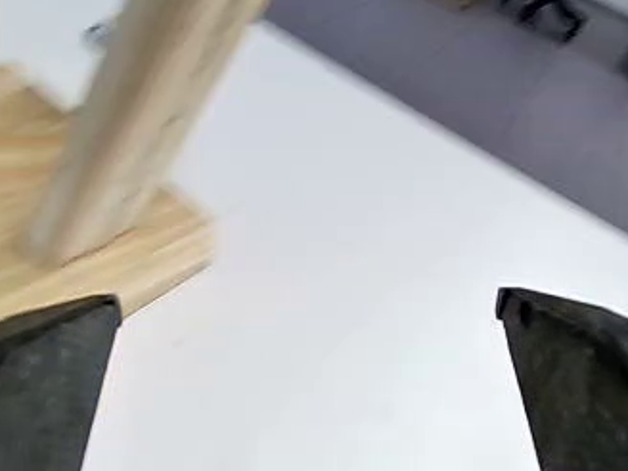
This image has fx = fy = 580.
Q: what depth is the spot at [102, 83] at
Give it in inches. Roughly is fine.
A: Its depth is about 6 inches.
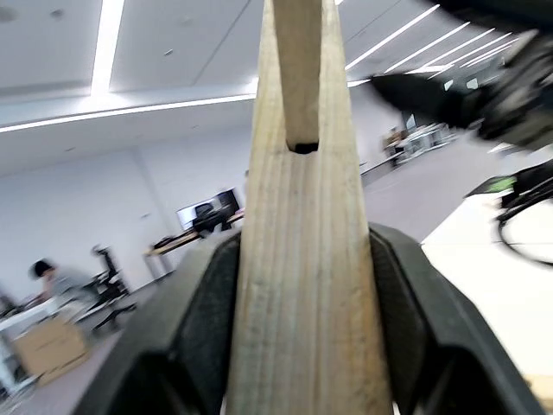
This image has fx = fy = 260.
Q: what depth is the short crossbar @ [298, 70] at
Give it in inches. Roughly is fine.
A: Its depth is about 3 inches.
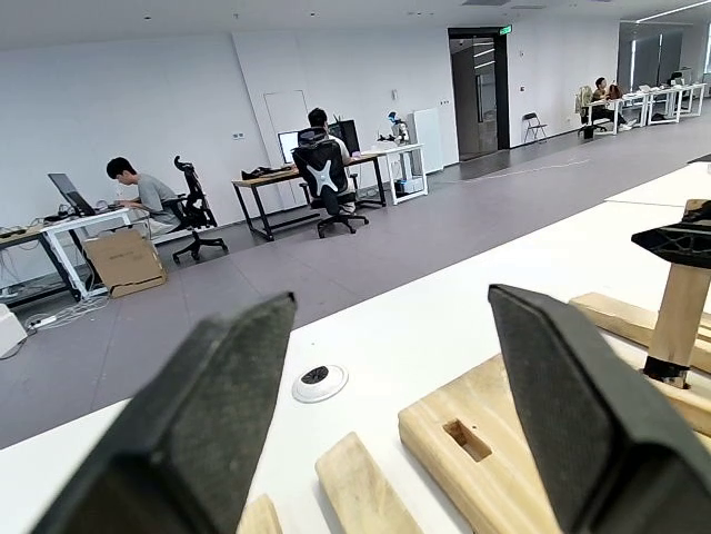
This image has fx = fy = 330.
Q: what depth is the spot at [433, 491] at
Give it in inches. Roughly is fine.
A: Its depth is about 9 inches.
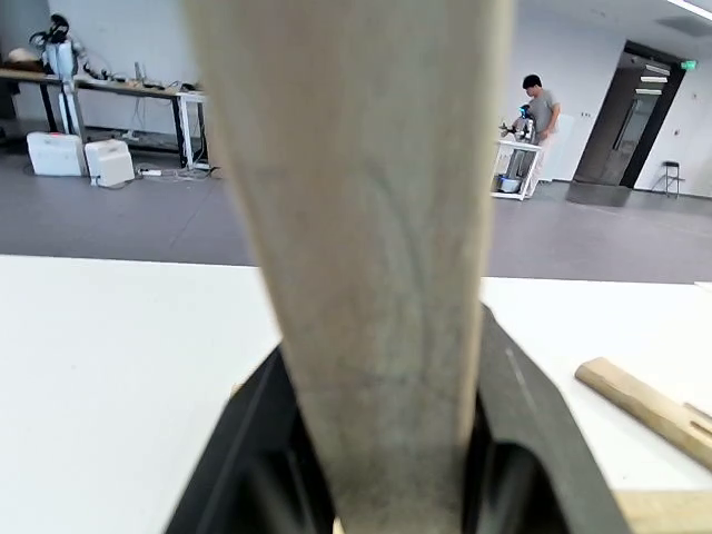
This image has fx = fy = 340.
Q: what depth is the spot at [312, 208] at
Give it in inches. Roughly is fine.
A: Its depth is about 2 inches.
